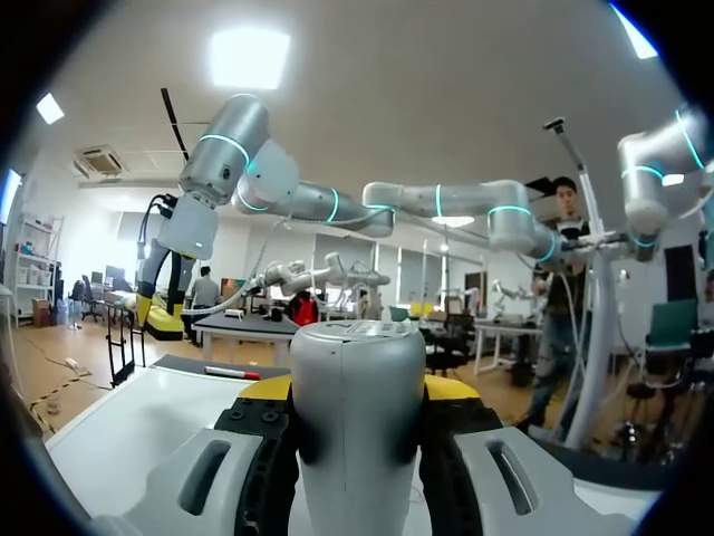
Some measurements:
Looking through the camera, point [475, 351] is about 3643 mm away.
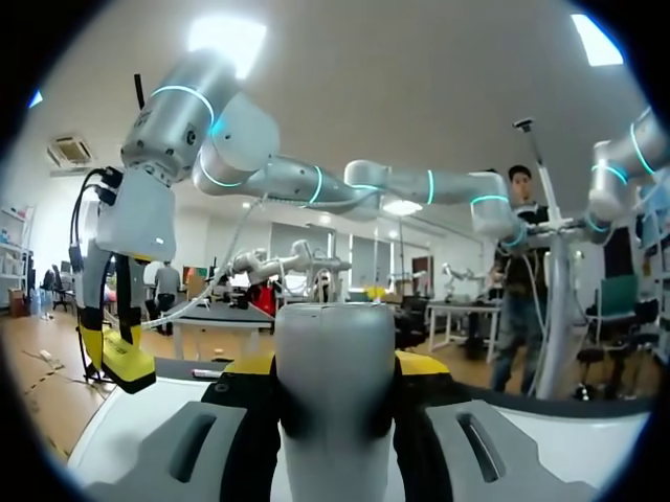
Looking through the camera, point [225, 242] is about 4098 mm away.
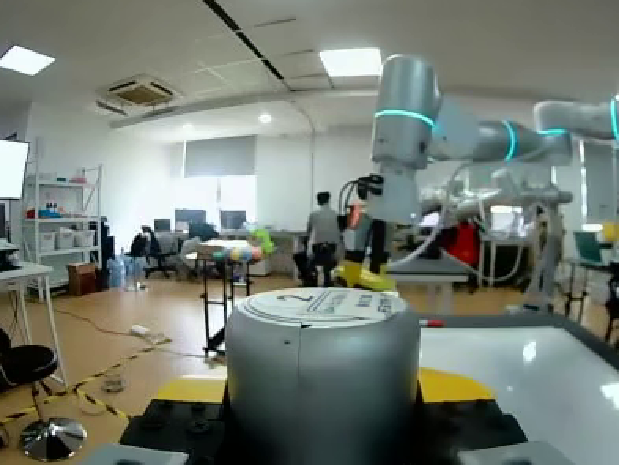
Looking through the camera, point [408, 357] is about 76 mm away.
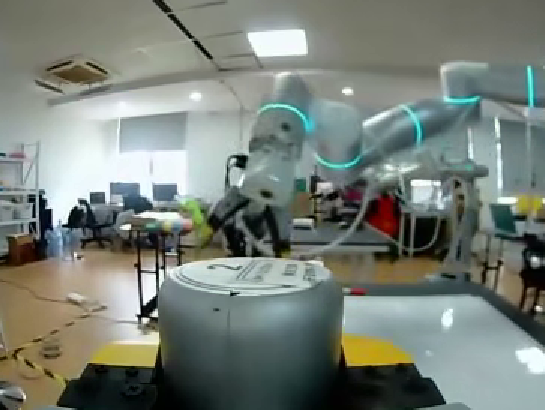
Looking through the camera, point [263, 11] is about 2502 mm away.
